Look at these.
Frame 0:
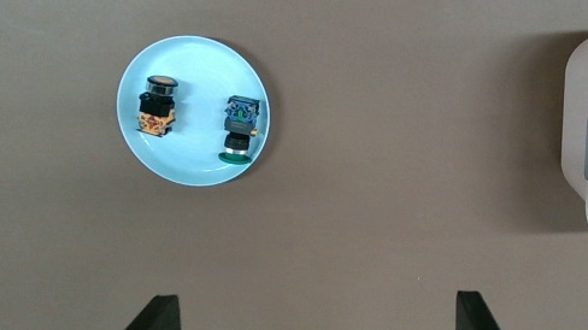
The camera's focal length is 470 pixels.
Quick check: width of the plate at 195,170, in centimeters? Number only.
18
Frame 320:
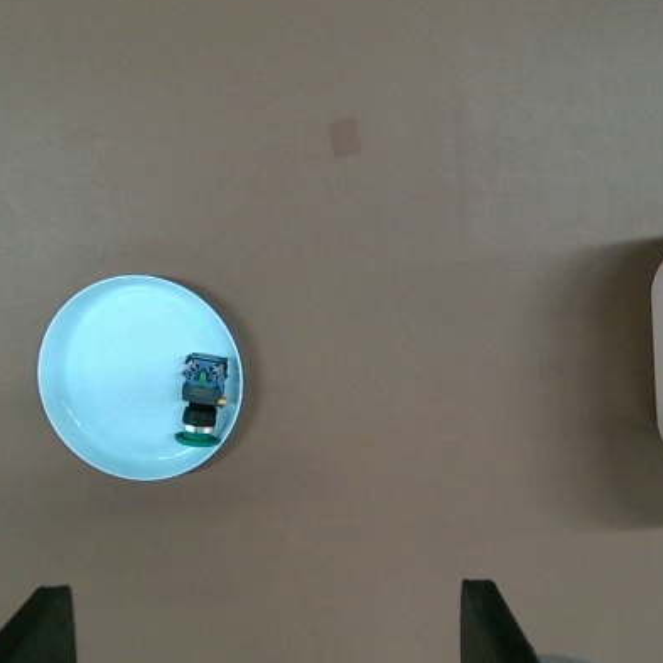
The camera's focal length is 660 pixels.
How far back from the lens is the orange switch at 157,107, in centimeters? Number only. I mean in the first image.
55
